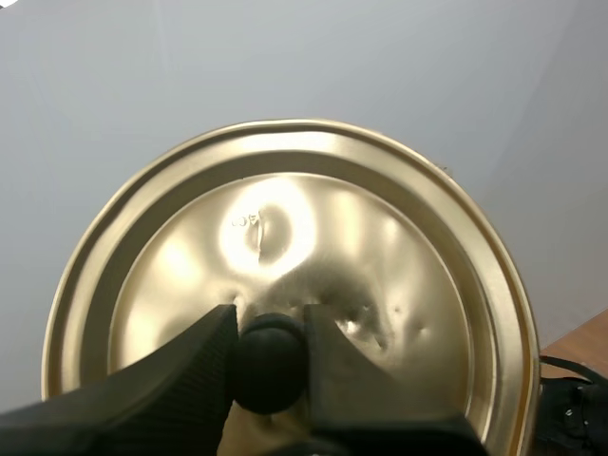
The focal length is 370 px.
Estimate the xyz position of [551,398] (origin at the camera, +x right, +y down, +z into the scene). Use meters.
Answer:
(0.184, 0.131, 0.279)

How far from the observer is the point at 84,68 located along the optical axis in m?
0.368

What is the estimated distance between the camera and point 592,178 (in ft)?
1.822

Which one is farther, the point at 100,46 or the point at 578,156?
the point at 578,156

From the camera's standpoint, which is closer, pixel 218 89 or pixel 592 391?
pixel 592 391

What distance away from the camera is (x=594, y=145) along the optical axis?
0.540 meters

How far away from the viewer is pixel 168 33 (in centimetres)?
37.7

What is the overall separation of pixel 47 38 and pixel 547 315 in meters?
0.780

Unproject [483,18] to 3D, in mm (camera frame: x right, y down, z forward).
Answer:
(213, -259, 453)

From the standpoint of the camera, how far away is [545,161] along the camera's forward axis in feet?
1.741

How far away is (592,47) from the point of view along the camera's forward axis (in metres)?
0.496

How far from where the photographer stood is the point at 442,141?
1.600ft

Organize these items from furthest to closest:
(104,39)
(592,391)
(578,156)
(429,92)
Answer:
(578,156) > (429,92) > (104,39) > (592,391)

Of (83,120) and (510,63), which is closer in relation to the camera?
(83,120)

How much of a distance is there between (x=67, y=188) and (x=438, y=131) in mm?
448

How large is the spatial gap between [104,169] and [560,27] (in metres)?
0.592

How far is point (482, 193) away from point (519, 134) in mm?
94

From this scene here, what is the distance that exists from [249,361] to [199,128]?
35.4 cm

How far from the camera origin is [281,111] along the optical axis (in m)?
0.428

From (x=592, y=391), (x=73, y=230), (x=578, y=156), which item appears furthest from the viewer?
(x=578, y=156)

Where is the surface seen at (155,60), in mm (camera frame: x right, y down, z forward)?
(-162, -174, 381)

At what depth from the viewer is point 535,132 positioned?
51.4cm

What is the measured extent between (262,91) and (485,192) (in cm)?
33.9
